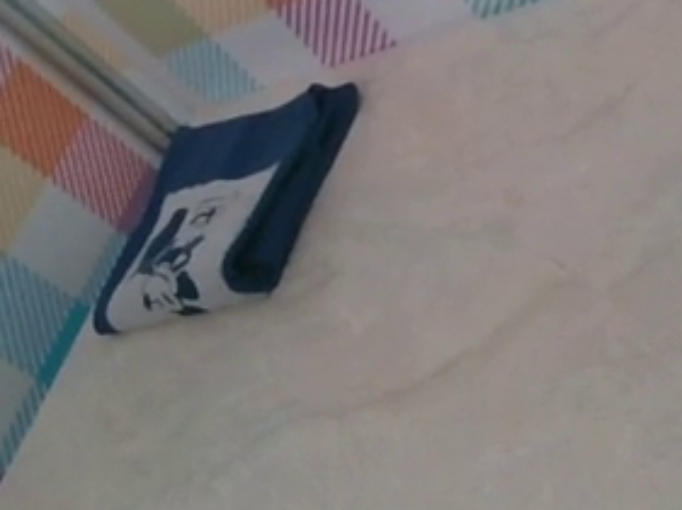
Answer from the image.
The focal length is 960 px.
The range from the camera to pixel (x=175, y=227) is 821 mm.
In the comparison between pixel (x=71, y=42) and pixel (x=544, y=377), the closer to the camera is pixel (x=544, y=377).
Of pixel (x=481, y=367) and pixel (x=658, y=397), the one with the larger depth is pixel (x=481, y=367).
